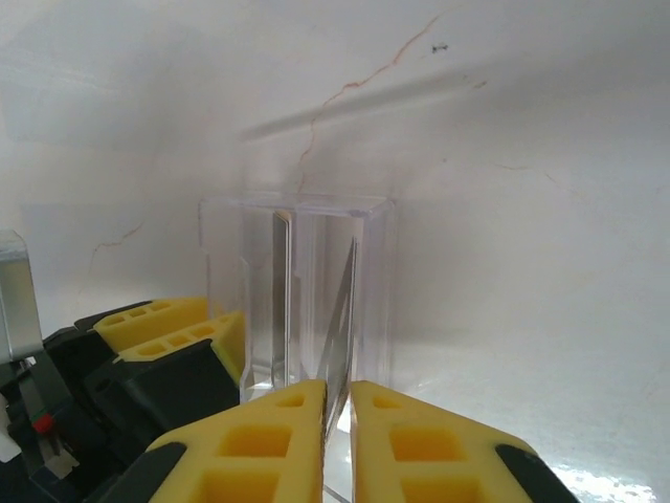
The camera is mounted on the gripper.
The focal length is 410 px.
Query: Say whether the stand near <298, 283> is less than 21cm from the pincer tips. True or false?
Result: True
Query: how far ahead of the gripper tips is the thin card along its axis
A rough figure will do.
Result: 9cm
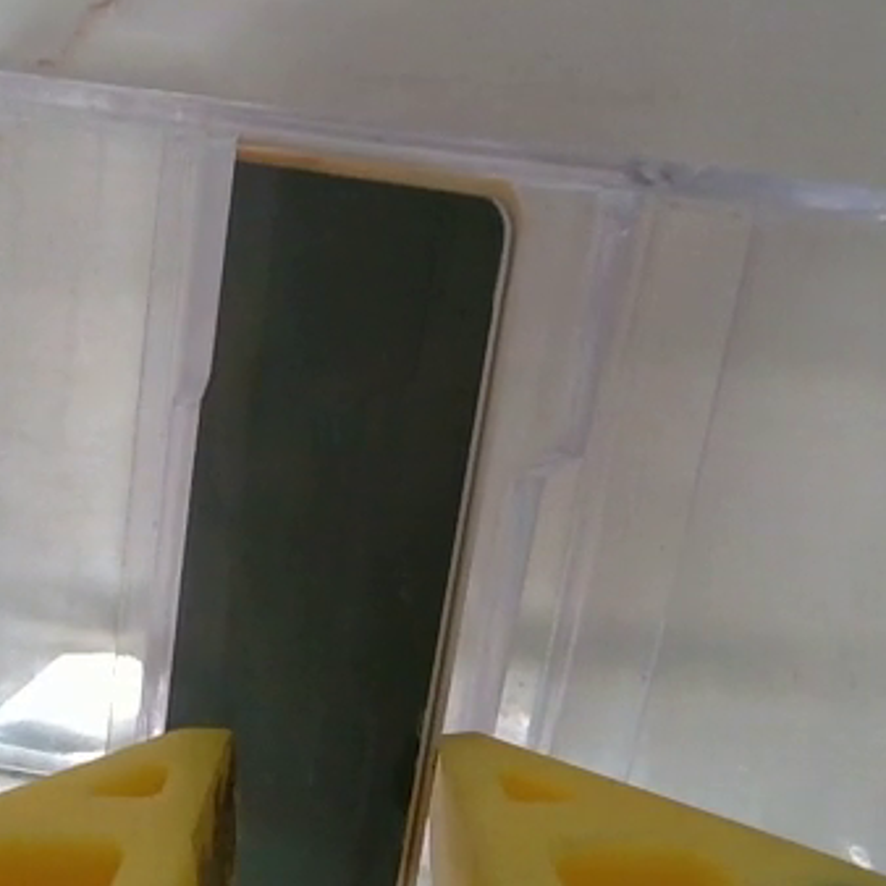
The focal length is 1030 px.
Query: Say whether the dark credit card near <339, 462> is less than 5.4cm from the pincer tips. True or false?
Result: True
